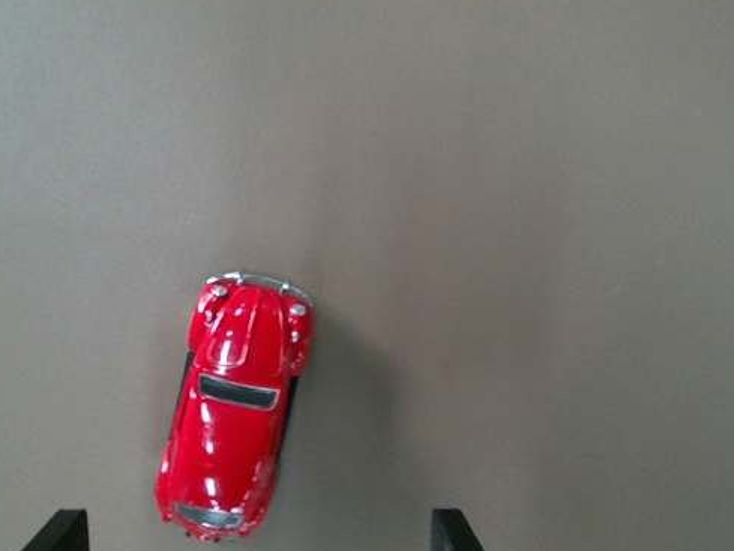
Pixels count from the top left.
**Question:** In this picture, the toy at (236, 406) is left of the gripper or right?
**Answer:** Looks like left.

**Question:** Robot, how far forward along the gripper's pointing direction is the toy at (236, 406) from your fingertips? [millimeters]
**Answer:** Estimated 56 mm.

